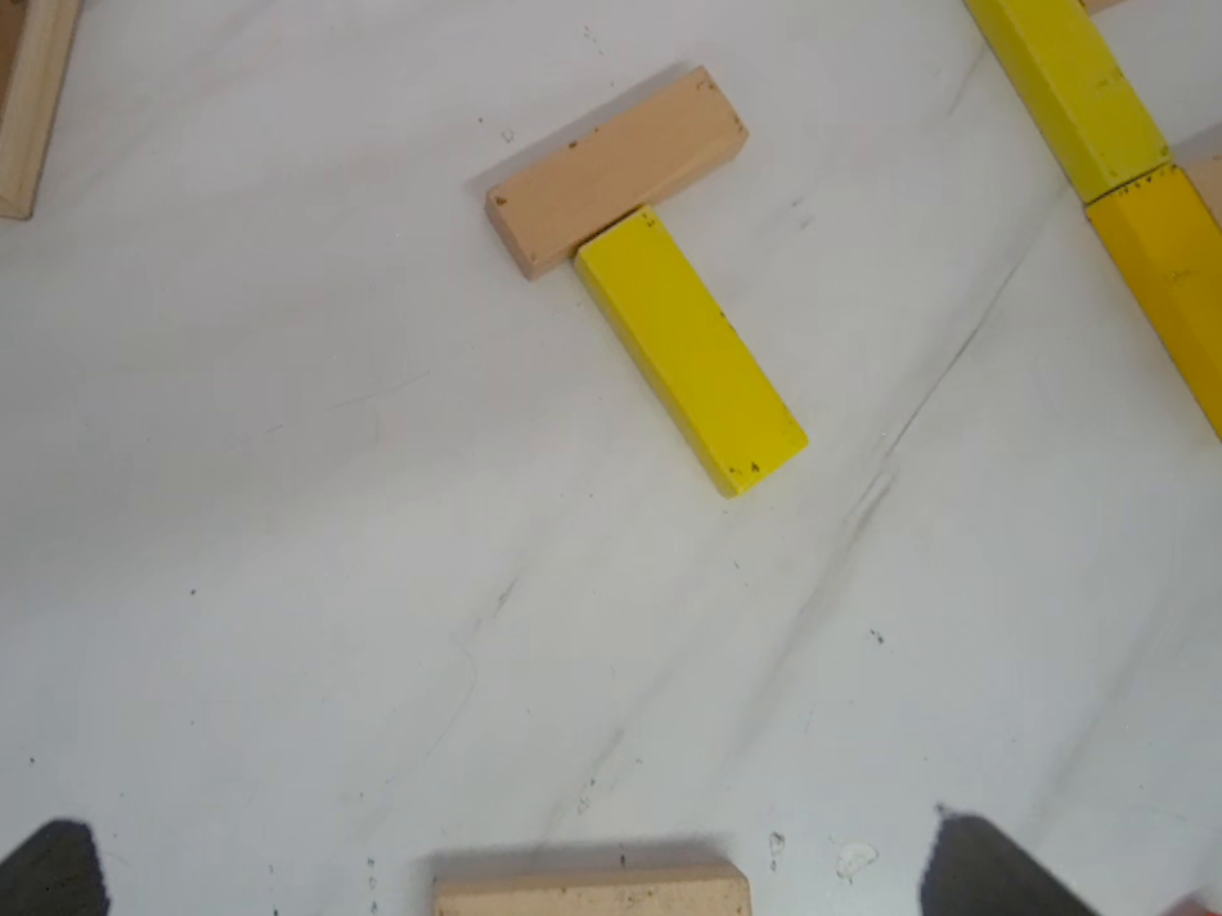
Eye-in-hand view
For this image, determine the depth of the yellow plank near (646, 286). I need it in centimetres.
Answer: 28 centimetres
Does the yellow plank near (646, 286) measure less than 7 centimetres from side to side? (Y/N)
Answer: Y
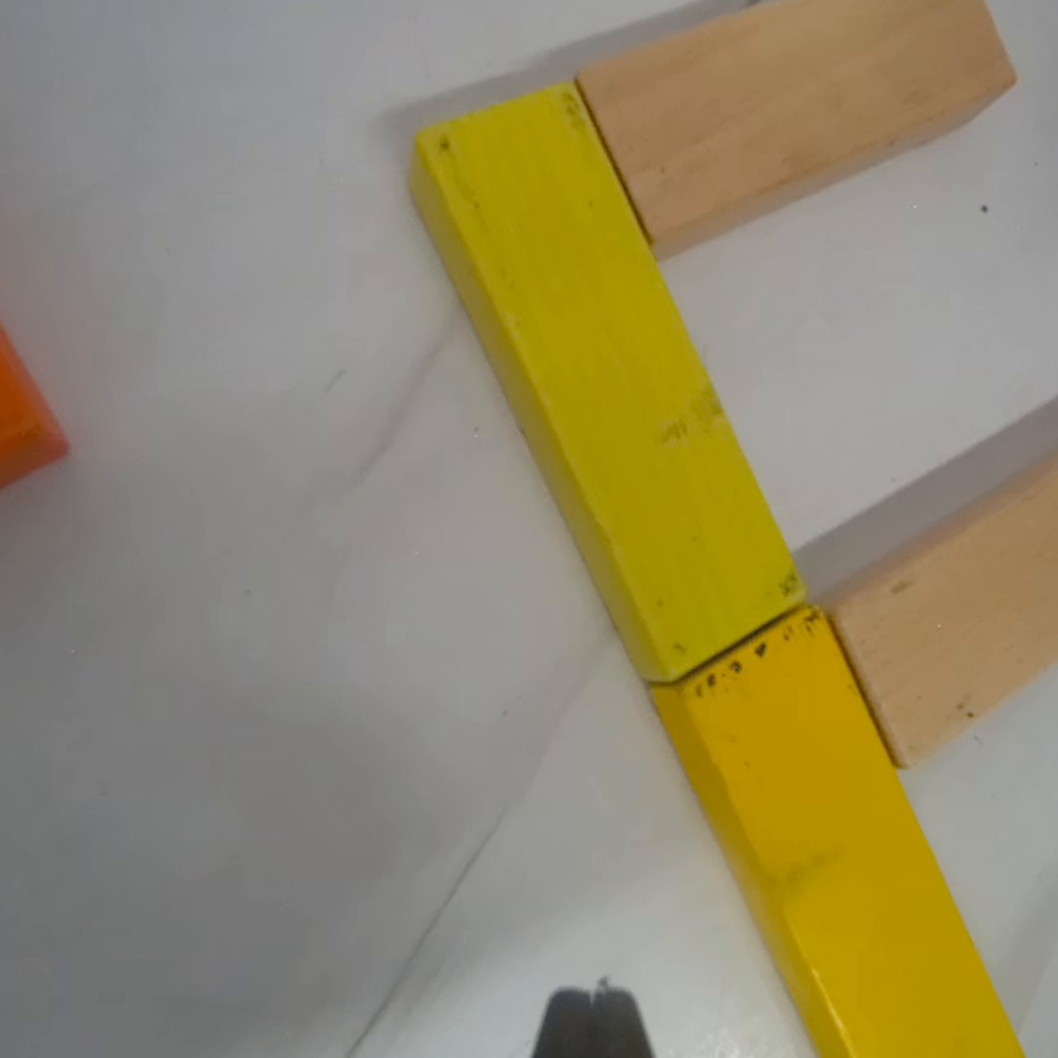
For this image, determine the depth of the yellow plank near (516, 188). I need it in centimetres.
Answer: 13 centimetres
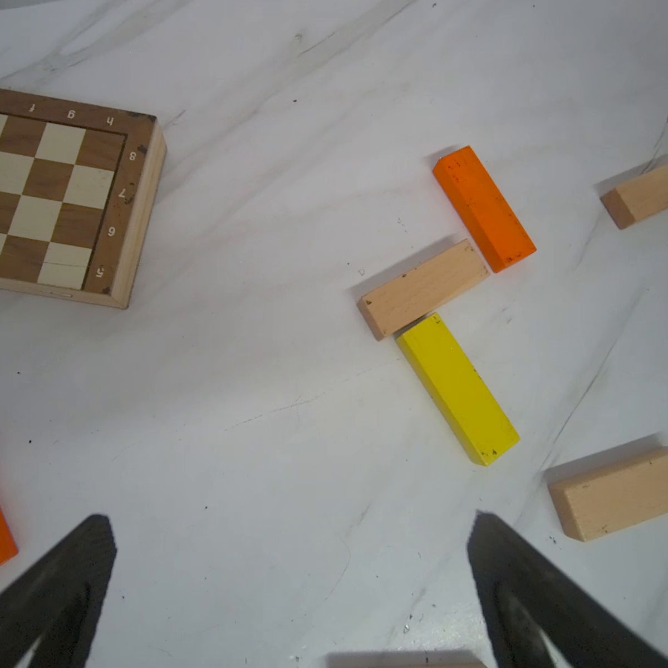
For this image, determine the depth of the yellow plank near (485, 432). I need it in centimetres.
Answer: 23 centimetres
